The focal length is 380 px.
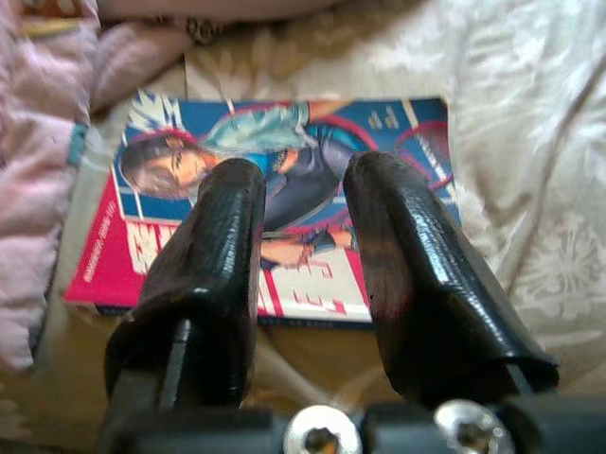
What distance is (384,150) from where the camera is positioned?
9.28 inches

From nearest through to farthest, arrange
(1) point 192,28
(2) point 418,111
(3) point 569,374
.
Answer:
(3) point 569,374, (2) point 418,111, (1) point 192,28

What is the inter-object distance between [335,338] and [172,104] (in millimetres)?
188

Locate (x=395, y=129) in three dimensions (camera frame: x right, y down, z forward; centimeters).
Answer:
(6.1, -6.0, 24.2)

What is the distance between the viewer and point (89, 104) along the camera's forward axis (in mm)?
251

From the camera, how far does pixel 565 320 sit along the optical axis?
0.199m

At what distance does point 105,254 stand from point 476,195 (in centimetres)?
21.9

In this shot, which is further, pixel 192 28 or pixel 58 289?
pixel 192 28

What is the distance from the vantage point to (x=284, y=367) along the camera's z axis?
7.47 inches

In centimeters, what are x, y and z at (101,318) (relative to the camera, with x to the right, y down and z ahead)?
(-10.4, 5.0, 19.8)

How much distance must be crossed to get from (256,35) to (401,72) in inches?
4.73

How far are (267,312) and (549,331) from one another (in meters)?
0.148

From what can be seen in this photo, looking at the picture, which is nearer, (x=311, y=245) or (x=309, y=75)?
(x=311, y=245)

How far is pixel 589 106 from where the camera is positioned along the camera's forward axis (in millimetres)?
269

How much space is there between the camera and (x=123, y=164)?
0.235 m

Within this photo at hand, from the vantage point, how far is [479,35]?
31.0 centimetres

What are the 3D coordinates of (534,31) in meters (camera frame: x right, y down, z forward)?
(0.197, -0.160, 0.313)

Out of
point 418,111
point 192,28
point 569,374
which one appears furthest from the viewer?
point 192,28

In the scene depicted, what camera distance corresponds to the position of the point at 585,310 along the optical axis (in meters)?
0.201

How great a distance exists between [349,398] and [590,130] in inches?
9.53

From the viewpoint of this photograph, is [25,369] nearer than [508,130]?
Yes

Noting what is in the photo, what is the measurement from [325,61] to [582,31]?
0.720 feet

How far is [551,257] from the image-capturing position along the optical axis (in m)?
0.214
